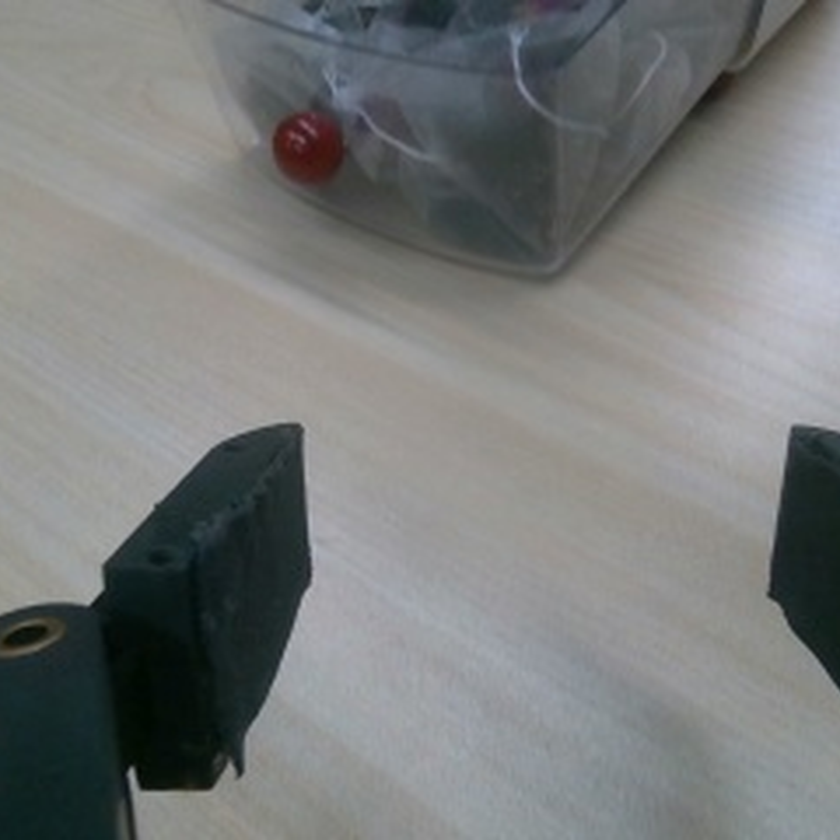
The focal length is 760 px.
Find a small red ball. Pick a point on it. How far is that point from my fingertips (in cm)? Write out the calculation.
Where the fingertips would meet: pixel (531, 464), depth ≈ 11.2 cm
Small red ball: pixel (309, 148), depth ≈ 18.2 cm
Forward = object depth - fingertip depth = 18.2 - 11.2 = 7.0 cm
Right of the fingertips ≈ -4.8 cm
Down from the fingertips ≈ -7.2 cm
Distance = √(forward² + right² + down²) = √(7.0² + (-4.8)² + (-7.2)²) = 11.1 cm
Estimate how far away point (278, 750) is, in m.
0.124
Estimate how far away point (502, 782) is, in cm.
12.0
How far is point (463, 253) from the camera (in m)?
0.201
